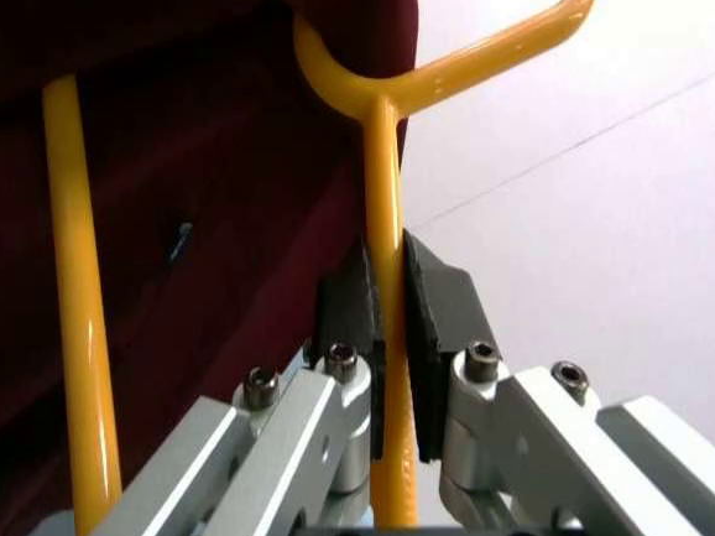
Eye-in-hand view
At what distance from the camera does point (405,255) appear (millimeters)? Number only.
129
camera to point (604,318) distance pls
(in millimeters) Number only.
588
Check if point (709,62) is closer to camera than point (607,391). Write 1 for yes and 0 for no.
0
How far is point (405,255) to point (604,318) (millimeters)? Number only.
576
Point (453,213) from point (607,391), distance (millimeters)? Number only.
291
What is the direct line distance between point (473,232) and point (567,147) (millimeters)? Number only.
195
